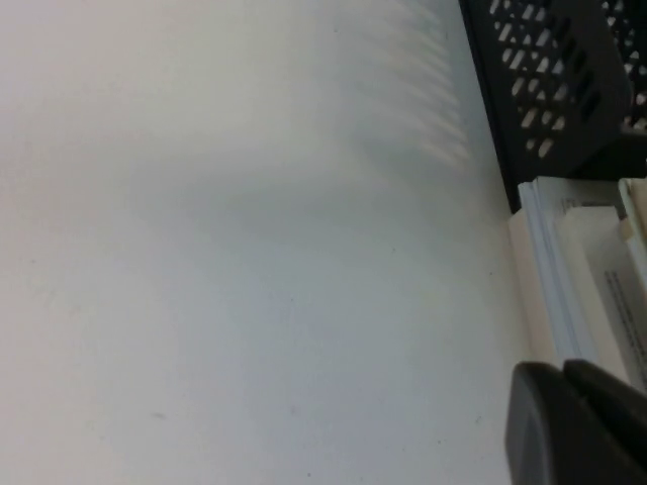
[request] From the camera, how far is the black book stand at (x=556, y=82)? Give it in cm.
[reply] 35.9 cm
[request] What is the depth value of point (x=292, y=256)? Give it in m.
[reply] 0.325 m
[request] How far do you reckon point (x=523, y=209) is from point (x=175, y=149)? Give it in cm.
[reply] 19.4 cm
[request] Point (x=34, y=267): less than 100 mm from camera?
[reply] nope
